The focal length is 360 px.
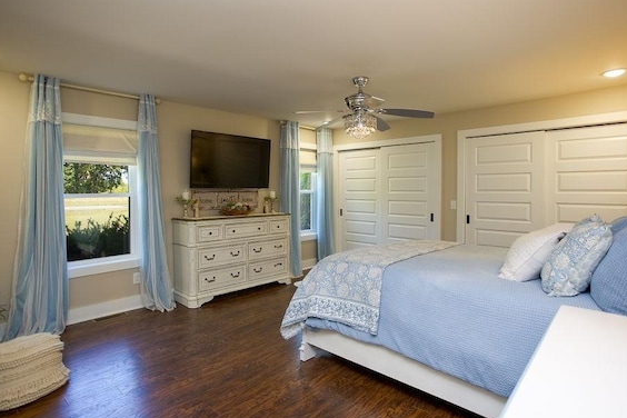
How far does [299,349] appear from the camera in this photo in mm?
2903

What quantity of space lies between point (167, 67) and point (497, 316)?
3.01 meters

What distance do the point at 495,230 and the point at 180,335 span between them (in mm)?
3734

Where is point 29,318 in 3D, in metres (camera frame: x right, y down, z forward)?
(-2.45, 0.94, 3.13)

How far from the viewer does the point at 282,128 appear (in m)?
5.27

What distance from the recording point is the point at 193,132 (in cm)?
420

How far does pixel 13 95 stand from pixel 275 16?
264 centimetres

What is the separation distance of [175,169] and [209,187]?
1.46 ft

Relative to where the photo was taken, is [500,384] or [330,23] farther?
[330,23]

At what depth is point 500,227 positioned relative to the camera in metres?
4.42

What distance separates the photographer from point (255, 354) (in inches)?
113

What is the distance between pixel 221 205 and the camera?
4712mm

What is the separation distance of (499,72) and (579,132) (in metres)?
1.43

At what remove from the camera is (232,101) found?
419 centimetres

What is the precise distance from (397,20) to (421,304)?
1737mm

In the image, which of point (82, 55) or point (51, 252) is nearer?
point (82, 55)

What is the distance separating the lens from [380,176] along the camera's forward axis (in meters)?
5.55

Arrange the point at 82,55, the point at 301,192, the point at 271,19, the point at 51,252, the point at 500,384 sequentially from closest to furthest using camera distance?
the point at 500,384, the point at 271,19, the point at 82,55, the point at 51,252, the point at 301,192

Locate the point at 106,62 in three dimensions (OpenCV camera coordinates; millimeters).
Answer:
(-1673, -1182, 2871)

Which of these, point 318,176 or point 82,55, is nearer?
point 82,55

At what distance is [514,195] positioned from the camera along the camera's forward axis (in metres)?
4.30

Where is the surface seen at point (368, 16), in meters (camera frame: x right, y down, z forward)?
(0.33, -1.16, 2.15)

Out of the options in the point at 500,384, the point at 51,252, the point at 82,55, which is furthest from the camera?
the point at 51,252
